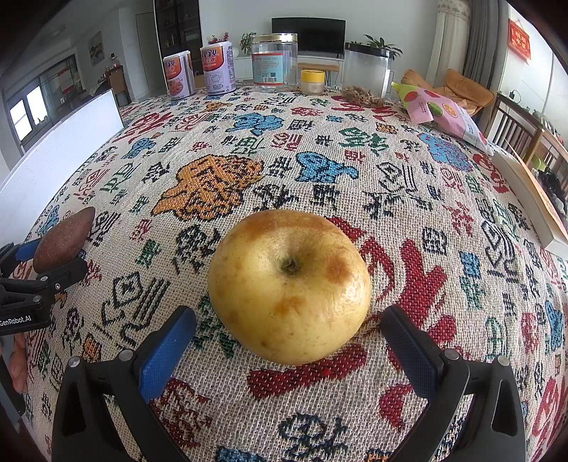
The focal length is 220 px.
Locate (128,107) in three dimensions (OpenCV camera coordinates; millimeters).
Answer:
(-506, -437, 453)

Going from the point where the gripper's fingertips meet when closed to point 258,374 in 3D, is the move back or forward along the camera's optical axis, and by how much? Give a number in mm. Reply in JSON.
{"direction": "back", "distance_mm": 36}

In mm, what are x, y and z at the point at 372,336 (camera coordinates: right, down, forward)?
(45, 48, 103)

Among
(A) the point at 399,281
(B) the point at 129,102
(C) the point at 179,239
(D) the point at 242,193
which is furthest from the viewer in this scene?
(B) the point at 129,102

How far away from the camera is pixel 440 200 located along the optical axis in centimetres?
16.6

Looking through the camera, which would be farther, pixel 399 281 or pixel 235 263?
pixel 399 281

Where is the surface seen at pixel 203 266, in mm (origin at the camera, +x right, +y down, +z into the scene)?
(-52, 14, 129)

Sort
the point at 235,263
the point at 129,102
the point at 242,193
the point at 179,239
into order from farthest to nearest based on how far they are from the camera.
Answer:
the point at 129,102, the point at 242,193, the point at 179,239, the point at 235,263

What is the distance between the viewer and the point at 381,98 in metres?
0.297

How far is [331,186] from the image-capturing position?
0.517 ft

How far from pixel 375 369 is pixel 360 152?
0.647 feet

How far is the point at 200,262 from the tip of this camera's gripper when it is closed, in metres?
0.061

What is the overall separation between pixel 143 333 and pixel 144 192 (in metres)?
0.139

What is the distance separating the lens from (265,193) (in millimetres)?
161

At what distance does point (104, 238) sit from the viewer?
0.143 m

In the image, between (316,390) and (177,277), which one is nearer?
(316,390)

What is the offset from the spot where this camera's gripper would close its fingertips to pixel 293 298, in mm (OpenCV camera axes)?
(1, -19, -59)

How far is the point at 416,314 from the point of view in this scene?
4.25 inches

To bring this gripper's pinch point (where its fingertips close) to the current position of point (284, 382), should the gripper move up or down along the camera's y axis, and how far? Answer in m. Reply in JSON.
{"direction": "down", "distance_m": 0.030}

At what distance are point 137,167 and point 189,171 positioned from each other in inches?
3.53

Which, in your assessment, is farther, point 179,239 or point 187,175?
point 187,175

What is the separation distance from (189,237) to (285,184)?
8.2cm

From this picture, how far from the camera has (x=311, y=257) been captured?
0.256 feet

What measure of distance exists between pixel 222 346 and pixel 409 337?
89 mm

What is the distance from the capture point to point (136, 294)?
0.381ft

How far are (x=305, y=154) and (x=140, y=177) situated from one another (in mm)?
179

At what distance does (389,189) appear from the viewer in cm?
17.2
